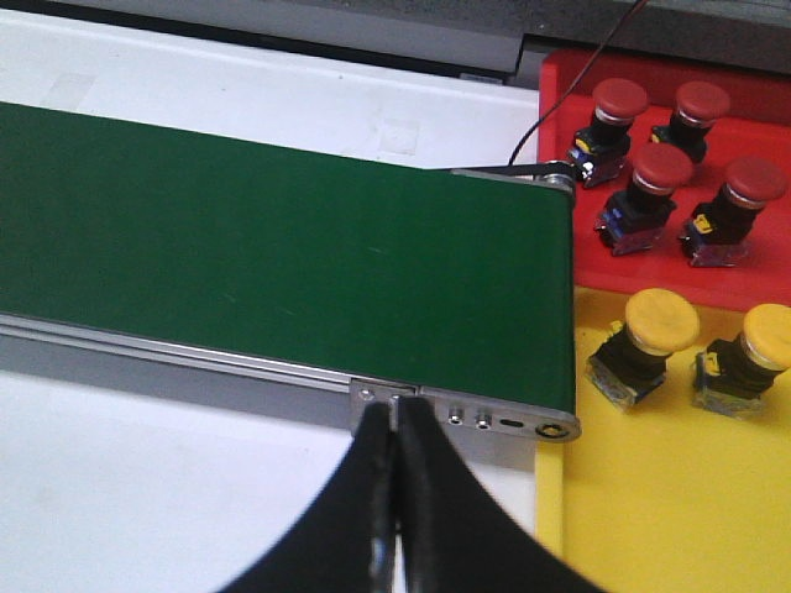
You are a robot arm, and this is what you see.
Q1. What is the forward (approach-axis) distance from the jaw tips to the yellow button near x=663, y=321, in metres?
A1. 0.187 metres

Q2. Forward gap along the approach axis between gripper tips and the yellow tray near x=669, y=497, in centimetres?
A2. 17.2 centimetres

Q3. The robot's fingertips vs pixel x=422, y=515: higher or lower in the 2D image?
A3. higher

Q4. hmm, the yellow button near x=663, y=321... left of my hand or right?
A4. right

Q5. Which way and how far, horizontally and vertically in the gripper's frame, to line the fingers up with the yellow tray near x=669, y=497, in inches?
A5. 5.9 inches right and 6.2 inches down

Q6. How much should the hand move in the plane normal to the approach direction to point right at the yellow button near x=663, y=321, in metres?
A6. 0.138 metres right and 0.058 metres down

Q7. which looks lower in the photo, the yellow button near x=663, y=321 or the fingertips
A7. the fingertips

